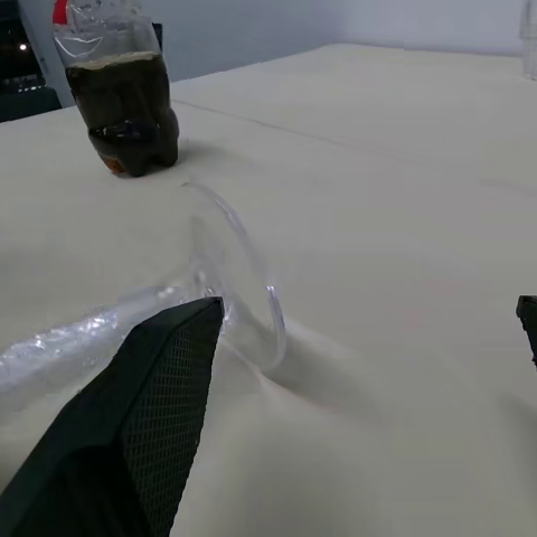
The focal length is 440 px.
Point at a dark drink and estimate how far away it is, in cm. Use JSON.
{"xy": [121, 111], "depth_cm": 29.6}
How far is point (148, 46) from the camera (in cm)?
29.2
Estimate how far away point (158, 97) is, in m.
0.310
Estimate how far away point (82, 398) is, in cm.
6.1
